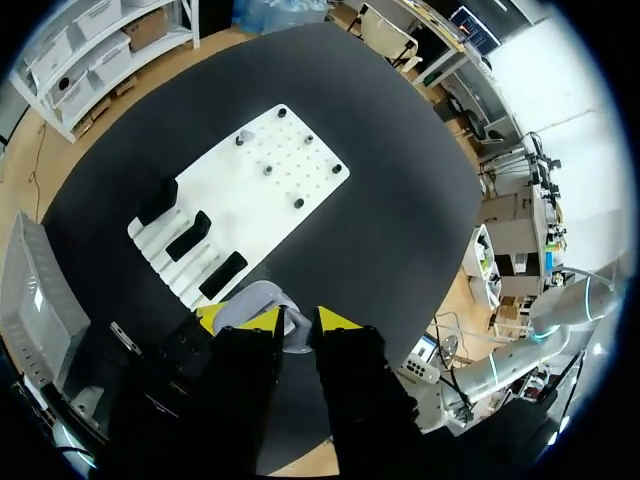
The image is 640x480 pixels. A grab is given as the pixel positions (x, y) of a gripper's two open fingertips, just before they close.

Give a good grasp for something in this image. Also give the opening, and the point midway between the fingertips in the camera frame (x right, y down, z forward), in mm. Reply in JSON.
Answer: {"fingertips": [[181, 225], [203, 252]], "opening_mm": 43, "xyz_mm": [-137, 7, 227]}

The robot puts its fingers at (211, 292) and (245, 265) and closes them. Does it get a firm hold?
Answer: No

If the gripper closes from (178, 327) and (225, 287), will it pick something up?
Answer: No

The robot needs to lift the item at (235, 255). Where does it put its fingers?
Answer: [[212, 261], [236, 287]]

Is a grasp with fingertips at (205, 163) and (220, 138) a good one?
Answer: No

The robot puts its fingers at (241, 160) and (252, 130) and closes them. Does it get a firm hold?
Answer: Yes

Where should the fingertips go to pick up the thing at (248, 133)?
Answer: [[239, 161], [251, 128]]

